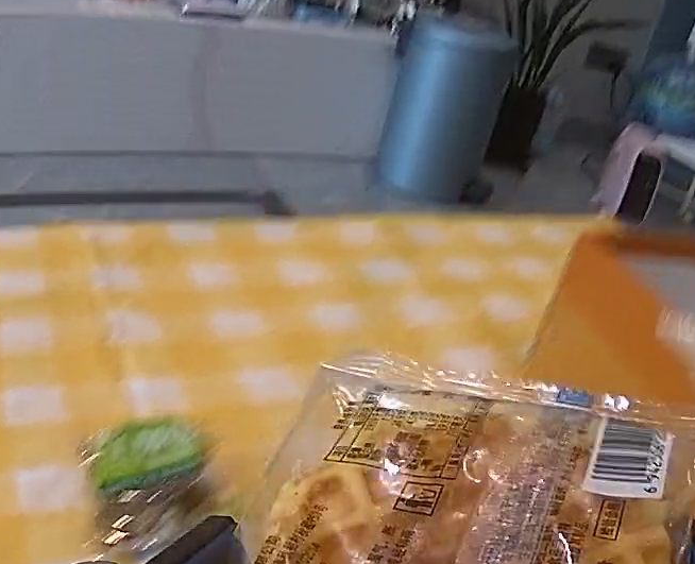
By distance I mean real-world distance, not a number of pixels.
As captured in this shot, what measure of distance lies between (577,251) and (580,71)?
2.26m

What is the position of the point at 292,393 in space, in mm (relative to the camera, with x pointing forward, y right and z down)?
(423, -30, 59)

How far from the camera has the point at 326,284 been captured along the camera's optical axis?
0.53 metres

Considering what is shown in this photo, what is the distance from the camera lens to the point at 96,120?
165.6cm

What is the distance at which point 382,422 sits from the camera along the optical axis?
0.504 ft

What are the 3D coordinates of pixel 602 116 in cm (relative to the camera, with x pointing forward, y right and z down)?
(257.8, 85.4, -57.6)

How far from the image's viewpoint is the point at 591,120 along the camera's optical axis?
2.57 m

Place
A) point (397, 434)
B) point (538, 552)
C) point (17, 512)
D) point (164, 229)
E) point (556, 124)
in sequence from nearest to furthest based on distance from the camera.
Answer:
point (538, 552) → point (397, 434) → point (17, 512) → point (164, 229) → point (556, 124)

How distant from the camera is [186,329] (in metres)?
0.45

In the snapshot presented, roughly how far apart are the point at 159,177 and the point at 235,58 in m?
0.31

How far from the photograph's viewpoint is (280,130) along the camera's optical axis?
183.4cm

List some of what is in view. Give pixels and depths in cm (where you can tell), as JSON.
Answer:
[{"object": "blue bin", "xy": [440, 108], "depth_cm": 174.7}, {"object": "clear-wrapped waffle pack", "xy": [462, 543]}, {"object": "small green snack packet", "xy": [143, 468], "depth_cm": 30.1}, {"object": "box", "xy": [612, 322], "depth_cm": 35.5}, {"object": "white TV counter", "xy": [26, 78], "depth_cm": 154.6}]

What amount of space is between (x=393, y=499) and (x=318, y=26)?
178.0cm

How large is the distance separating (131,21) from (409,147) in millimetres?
689

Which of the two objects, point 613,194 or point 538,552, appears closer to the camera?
point 538,552

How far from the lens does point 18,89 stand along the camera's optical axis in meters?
1.55

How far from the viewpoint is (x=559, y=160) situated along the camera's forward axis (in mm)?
2371

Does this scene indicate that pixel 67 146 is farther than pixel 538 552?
Yes
